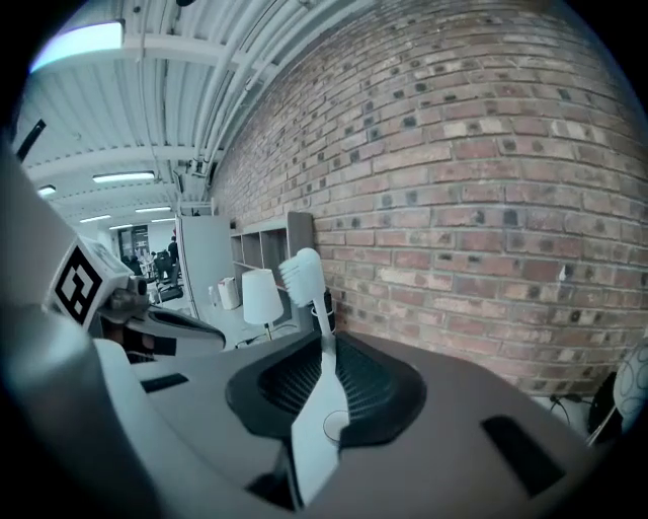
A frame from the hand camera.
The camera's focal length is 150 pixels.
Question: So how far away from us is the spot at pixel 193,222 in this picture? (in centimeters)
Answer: Close to 115.3 centimeters.

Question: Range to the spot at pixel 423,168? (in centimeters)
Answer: Somewhere near 34.3 centimeters.

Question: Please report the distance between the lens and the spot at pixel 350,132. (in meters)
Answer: Looks like 0.461 meters.

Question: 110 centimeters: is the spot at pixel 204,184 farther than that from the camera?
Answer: yes

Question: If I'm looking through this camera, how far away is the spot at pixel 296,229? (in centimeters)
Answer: The depth is 60.1 centimeters.

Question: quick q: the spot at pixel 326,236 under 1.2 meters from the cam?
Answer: yes

